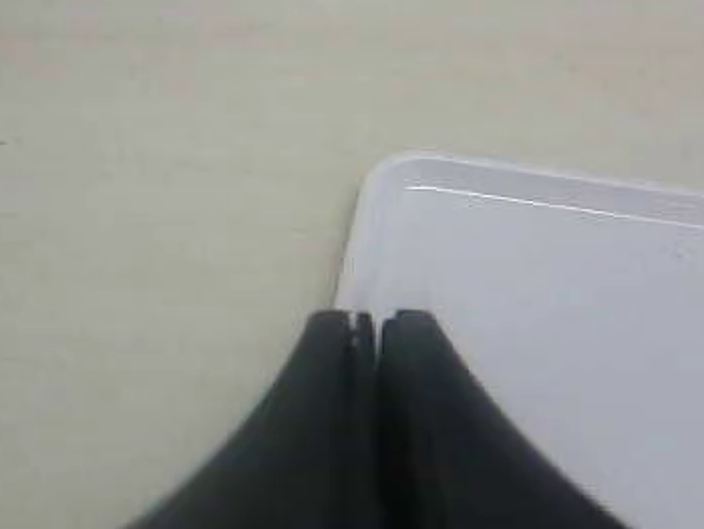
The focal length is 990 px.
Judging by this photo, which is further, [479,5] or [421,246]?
[479,5]

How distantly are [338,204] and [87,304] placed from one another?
117 mm

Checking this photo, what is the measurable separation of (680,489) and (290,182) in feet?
0.698

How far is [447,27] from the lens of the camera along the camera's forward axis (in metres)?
0.579

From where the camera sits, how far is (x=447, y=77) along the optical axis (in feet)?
1.749

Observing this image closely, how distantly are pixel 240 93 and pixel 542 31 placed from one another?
0.194 meters

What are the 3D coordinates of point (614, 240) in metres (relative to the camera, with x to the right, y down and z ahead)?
(0.114, -0.010, 0.427)

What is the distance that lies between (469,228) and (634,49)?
0.215 m

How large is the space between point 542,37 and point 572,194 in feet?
0.548

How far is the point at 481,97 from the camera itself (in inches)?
20.42

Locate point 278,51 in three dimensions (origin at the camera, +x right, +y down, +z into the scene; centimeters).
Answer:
(-4.1, -11.9, 54.4)

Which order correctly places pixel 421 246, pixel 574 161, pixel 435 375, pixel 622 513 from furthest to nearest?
pixel 574 161
pixel 421 246
pixel 622 513
pixel 435 375

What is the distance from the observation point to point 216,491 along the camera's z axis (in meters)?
0.078

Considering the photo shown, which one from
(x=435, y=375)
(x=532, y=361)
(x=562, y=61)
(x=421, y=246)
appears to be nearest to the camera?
(x=435, y=375)

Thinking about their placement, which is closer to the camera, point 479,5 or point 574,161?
point 574,161

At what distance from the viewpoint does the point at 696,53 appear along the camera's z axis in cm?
57.1

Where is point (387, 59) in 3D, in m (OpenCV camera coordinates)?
(0.020, -0.115, 0.545)

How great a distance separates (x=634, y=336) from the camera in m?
0.383

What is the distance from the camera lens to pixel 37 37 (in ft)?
1.772

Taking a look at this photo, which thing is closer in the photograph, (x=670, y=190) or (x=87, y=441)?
(x=87, y=441)

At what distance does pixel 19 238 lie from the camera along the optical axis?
1.352 ft

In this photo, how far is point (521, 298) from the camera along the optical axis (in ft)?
1.299

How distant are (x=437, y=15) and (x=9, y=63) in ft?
0.808
